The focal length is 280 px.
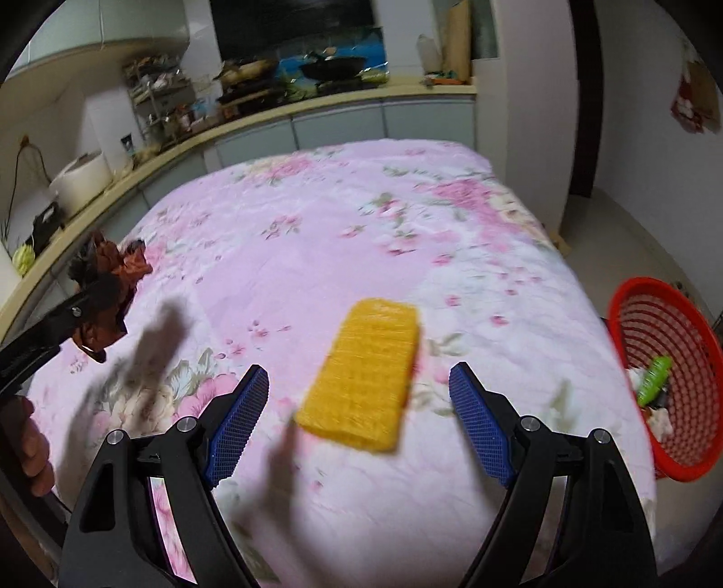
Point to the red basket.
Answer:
[659, 362]

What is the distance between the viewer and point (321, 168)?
0.39m

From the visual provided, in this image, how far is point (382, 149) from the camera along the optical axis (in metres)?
0.43

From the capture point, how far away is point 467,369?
10.6 cm

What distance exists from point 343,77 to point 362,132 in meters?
0.38

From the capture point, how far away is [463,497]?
89 mm

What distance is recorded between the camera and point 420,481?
0.10 meters

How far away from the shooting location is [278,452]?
0.383 ft

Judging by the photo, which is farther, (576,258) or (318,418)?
(576,258)

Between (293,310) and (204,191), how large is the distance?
0.39 metres

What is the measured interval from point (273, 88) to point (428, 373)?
1.34 meters

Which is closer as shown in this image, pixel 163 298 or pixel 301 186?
pixel 163 298

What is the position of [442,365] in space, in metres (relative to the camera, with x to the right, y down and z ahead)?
(0.044, 0.036, 0.138)

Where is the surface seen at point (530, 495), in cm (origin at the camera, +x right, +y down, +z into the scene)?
(4.1, 4.7, 4.4)

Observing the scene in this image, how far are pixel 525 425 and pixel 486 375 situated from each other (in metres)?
0.06

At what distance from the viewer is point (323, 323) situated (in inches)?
6.95

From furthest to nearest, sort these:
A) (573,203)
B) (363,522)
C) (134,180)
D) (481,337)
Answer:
(573,203), (134,180), (481,337), (363,522)

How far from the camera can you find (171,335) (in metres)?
0.19

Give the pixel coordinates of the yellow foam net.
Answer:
(366,377)
